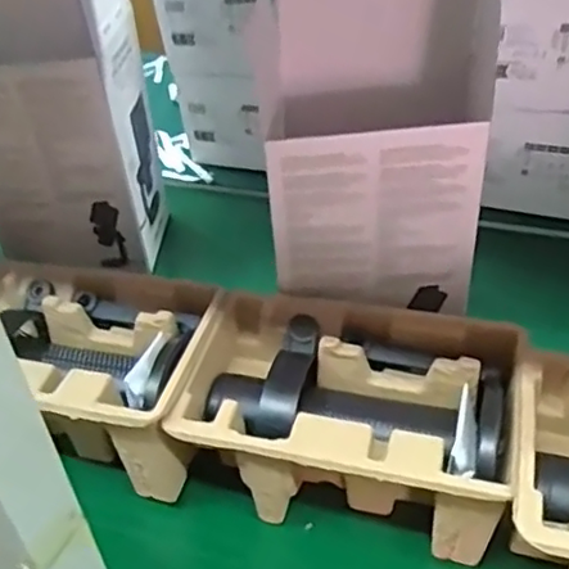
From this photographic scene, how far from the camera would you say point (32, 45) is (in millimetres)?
708

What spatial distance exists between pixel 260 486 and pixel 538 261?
1.395 ft

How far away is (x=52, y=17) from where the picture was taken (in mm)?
702

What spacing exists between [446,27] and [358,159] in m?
0.141

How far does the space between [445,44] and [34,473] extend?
1.435 feet

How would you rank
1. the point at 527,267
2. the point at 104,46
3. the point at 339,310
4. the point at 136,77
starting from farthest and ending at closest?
the point at 527,267 → the point at 136,77 → the point at 104,46 → the point at 339,310

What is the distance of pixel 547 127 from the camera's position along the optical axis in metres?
0.707

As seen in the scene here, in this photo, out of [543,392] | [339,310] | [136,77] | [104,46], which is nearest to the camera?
[543,392]

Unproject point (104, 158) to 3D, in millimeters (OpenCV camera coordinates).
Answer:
(-162, -112, 650)

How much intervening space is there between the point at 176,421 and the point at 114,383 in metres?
0.056

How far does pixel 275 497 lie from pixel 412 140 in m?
0.258

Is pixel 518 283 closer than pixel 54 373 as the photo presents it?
No

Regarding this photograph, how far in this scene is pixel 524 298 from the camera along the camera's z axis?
77.3cm

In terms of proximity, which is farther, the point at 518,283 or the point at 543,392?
the point at 518,283

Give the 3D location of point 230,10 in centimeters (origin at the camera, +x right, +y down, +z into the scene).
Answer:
(-5.6, -28.0, 75.6)

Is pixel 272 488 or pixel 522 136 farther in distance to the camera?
pixel 522 136

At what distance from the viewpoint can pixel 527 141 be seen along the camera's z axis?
721 millimetres

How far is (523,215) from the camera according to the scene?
770 millimetres

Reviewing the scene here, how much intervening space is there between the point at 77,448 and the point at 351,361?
23.3cm

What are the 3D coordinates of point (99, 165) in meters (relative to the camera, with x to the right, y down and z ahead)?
(-0.168, -0.108, 0.656)

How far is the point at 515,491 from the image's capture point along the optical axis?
0.408 meters

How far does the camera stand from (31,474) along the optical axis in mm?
304

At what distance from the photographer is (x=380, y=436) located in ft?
1.494
